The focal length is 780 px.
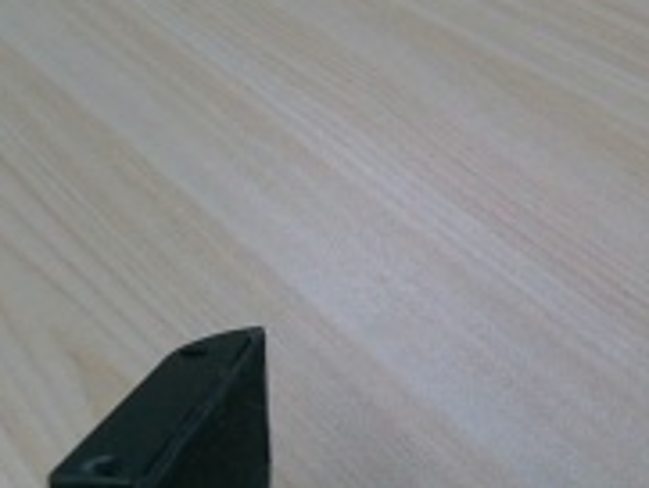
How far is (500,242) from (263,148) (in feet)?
0.200

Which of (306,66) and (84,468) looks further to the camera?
(306,66)

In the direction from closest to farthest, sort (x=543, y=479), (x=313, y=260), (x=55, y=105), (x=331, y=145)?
(x=543, y=479), (x=313, y=260), (x=331, y=145), (x=55, y=105)

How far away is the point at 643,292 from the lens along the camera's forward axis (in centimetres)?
14.7

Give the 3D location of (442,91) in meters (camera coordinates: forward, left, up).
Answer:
(0.192, -0.029, 0.037)

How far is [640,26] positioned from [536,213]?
7.1cm

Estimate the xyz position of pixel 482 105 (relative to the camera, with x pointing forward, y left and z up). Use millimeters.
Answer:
(187, -38, 33)

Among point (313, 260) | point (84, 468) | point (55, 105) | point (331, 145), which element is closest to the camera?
point (84, 468)

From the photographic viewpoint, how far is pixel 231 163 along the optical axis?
18.6 cm

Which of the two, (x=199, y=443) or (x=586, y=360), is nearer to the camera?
(x=199, y=443)

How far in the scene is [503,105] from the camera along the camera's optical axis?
18.6 centimetres

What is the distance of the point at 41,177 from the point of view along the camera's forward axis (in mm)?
191

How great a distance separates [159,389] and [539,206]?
0.107 metres

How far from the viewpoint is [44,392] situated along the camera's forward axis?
0.154 metres

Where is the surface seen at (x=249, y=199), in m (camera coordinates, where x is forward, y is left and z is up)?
(0.178, 0.016, 0.009)

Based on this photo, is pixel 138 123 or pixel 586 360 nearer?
pixel 586 360

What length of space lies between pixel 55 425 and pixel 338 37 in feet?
0.389

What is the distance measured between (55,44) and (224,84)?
0.050m

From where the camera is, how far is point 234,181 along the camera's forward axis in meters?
0.182

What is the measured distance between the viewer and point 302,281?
16.1 cm

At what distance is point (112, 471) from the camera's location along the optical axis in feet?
0.217

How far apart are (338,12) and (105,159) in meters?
0.073

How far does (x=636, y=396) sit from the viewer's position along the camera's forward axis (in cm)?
13.3
